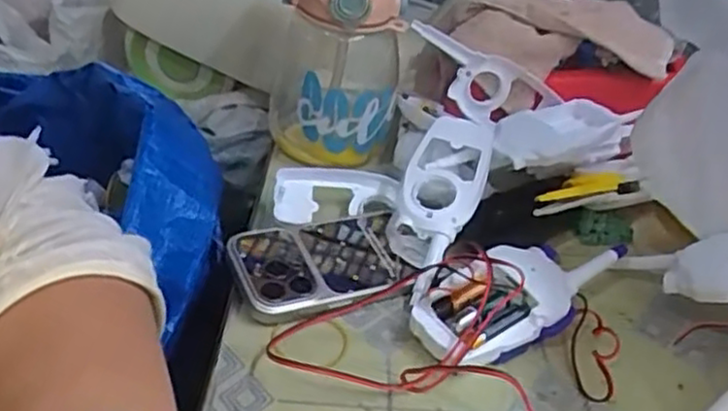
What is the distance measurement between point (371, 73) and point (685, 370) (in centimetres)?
40.6

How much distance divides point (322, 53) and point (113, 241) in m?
0.441

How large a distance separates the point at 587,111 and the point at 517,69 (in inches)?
2.67

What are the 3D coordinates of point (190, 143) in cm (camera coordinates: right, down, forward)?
(-13.4, -4.8, 54.7)

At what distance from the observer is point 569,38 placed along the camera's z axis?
0.594 m

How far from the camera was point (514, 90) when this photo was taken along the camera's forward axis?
0.608 meters

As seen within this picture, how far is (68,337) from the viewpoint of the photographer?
0.873 ft

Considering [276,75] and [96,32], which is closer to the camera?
[276,75]

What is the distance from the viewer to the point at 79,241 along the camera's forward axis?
28.2 centimetres

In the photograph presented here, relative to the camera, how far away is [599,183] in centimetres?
54.8

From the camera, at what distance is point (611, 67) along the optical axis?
1.955 ft

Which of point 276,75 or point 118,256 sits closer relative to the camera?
point 118,256

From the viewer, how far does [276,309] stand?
1.423ft

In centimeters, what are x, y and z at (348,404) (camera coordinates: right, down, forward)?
(-0.8, 11.1, 39.3)

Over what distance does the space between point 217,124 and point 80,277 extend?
515mm

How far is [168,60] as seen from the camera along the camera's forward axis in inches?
31.41

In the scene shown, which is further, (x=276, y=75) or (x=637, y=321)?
(x=276, y=75)

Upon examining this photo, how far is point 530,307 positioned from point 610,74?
10.32 inches

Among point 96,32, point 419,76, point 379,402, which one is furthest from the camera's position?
point 96,32

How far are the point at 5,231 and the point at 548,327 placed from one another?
0.308 metres

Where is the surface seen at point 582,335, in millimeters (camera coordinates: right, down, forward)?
(140, 83, 450)

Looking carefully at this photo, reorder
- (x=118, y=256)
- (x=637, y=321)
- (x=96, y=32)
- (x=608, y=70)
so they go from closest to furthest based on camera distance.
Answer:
1. (x=118, y=256)
2. (x=637, y=321)
3. (x=608, y=70)
4. (x=96, y=32)

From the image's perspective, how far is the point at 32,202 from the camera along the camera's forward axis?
11.94 inches
